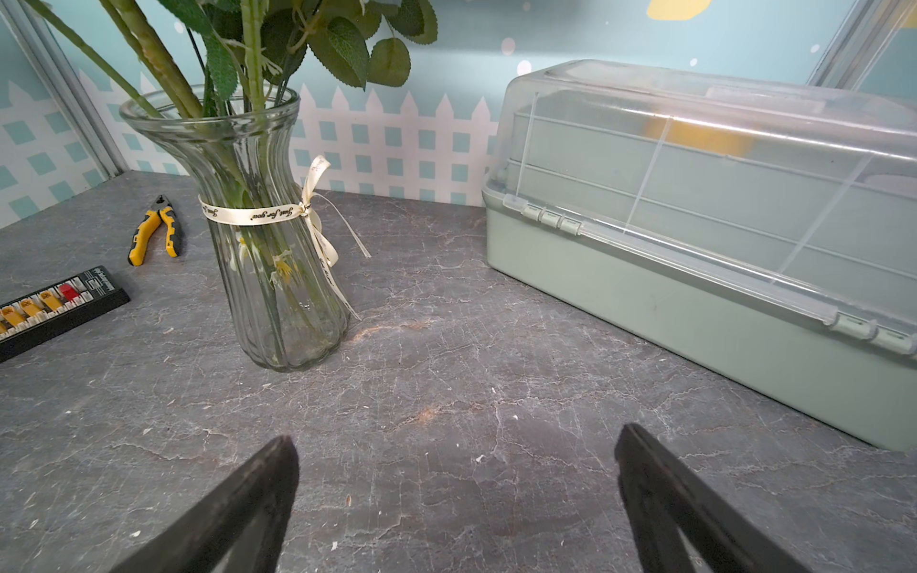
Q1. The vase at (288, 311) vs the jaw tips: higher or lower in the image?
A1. higher

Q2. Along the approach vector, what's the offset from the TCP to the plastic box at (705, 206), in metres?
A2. 0.199

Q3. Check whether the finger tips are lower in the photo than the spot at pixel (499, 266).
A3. yes

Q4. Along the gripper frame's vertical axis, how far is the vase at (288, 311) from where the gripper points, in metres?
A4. 0.065 down

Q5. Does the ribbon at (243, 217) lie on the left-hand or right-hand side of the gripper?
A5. left

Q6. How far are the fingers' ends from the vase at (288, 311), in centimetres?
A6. 24.2

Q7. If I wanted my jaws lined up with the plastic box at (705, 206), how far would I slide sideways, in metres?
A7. 0.206 right

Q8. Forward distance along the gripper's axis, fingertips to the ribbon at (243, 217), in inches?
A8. 6.5

